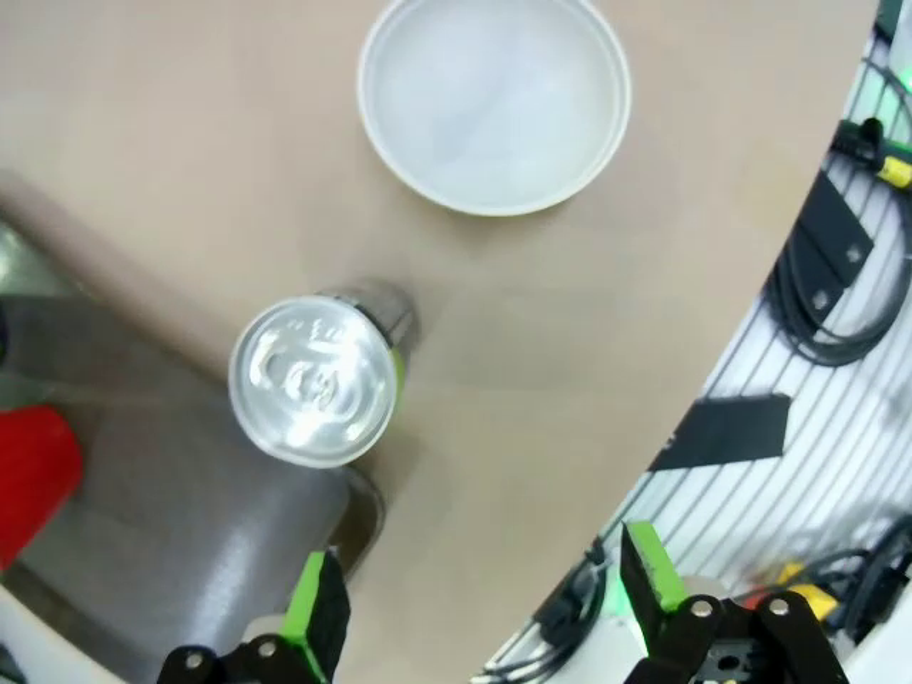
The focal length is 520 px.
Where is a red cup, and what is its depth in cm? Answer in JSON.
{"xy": [29, 478], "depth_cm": 21.0}
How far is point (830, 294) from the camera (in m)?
0.36
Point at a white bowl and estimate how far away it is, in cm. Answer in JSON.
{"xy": [493, 100], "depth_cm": 21.0}
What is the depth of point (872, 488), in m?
0.44
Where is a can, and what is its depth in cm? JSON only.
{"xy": [315, 381], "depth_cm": 12.1}
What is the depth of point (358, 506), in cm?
25.6
